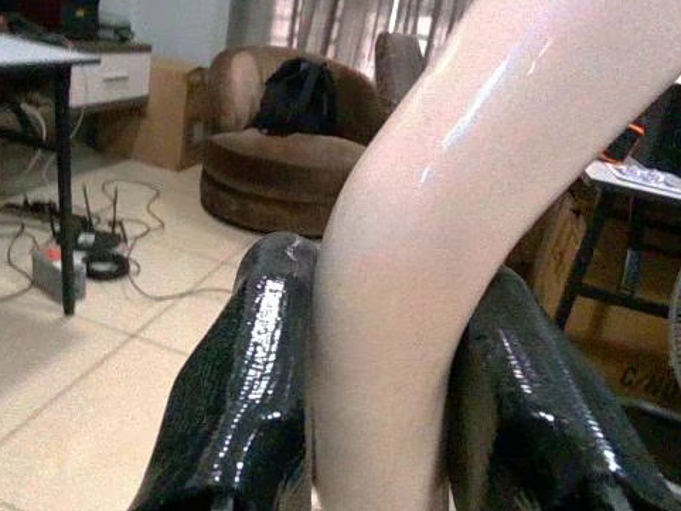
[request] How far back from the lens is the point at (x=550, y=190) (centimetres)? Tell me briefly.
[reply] The point at (x=550, y=190) is at a depth of 6.8 cm.
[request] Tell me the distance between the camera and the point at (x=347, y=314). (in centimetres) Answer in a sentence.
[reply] The point at (x=347, y=314) has a depth from the camera of 7.0 cm.
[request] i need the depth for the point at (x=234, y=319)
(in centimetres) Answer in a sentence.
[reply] The distance between the lens and the point at (x=234, y=319) is 6.8 cm.
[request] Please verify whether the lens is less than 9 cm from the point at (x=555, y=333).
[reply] Yes.
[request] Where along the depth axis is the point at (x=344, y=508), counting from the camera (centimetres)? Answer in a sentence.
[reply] The camera is separated from the point at (x=344, y=508) by 7.9 cm.
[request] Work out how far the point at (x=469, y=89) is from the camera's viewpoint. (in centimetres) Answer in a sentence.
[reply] The camera's distance to the point at (x=469, y=89) comes out to 6.5 cm.
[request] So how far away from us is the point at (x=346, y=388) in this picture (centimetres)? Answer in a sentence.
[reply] The picture puts the point at (x=346, y=388) at a depth of 7.2 cm.
